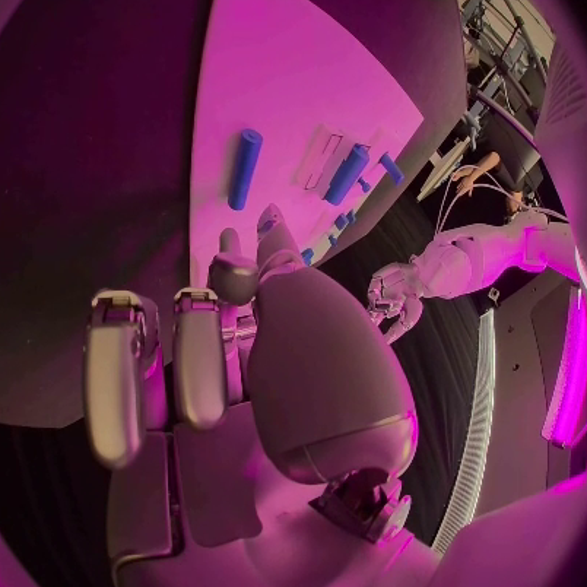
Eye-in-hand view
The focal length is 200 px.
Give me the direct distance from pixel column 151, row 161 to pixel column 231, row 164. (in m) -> That's roughly 0.056 m.
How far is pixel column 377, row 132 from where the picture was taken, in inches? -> Depth: 8.2 in.
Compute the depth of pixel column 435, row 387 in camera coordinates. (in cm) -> The camera is 122.0 cm from pixel column 435, row 387.
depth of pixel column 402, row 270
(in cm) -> I'd say 38.9 cm.
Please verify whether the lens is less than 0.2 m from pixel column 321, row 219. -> No.
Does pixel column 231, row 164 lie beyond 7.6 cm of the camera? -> Yes.
